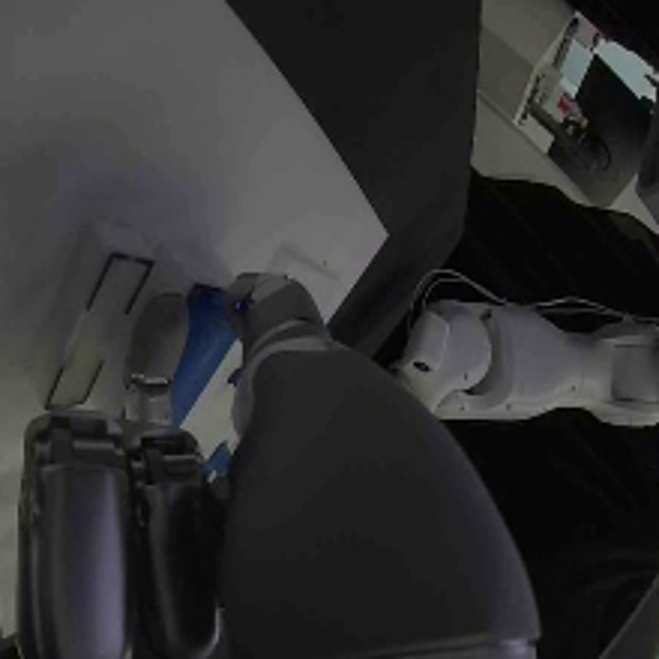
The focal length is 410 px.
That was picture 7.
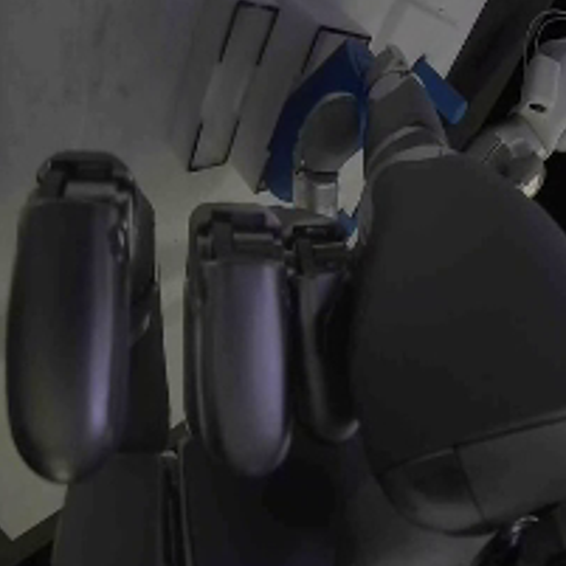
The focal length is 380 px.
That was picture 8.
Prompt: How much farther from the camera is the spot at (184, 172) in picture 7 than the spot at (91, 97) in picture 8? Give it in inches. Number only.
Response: 1

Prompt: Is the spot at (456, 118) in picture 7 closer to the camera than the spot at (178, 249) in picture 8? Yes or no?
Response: No.

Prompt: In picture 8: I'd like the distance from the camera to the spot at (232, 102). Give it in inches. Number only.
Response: 5

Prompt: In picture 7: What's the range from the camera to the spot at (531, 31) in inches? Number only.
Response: 52

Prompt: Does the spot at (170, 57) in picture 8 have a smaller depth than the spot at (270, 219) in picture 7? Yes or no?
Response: Yes.

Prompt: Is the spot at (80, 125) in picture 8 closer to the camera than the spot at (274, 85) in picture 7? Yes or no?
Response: Yes.

